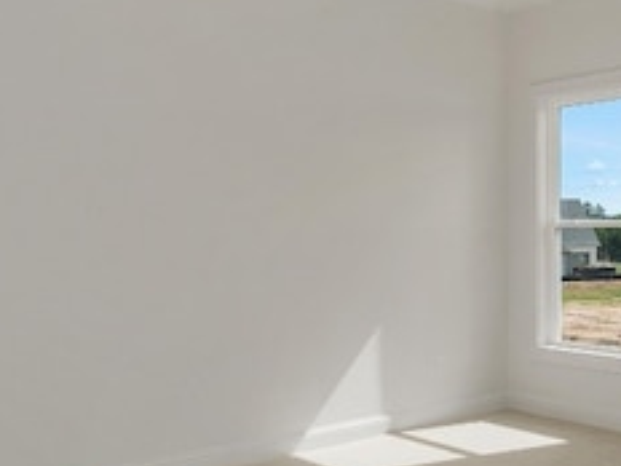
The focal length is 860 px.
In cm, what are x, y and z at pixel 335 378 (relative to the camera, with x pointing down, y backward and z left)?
(84, -500, -17)

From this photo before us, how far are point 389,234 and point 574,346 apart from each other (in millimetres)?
1468

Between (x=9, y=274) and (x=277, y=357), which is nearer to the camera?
(x=9, y=274)

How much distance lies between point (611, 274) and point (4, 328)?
3.42 metres

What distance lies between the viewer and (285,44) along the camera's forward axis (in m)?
4.83

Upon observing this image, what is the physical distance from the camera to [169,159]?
447 centimetres

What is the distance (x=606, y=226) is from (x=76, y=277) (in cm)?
312

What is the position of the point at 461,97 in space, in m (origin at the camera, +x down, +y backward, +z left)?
(-0.90, -5.59, -1.01)

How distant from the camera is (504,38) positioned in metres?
5.82

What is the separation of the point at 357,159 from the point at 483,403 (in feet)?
6.19

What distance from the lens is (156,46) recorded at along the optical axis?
443cm

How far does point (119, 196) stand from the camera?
4.33 meters

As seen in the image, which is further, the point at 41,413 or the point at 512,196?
the point at 512,196

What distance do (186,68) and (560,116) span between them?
2.52m

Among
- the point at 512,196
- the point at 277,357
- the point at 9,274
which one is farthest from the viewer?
the point at 512,196

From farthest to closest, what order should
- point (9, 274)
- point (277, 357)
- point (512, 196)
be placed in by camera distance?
1. point (512, 196)
2. point (277, 357)
3. point (9, 274)

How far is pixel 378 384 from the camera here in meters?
5.19

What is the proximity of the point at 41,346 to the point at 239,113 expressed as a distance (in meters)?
1.49

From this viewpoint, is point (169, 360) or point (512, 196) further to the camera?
point (512, 196)

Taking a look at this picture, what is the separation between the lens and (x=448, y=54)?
553 cm

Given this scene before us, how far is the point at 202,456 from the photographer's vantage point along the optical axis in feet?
14.9

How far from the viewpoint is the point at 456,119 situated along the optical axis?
219 inches

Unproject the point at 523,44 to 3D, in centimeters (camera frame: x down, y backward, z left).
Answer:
(-130, -569, -146)
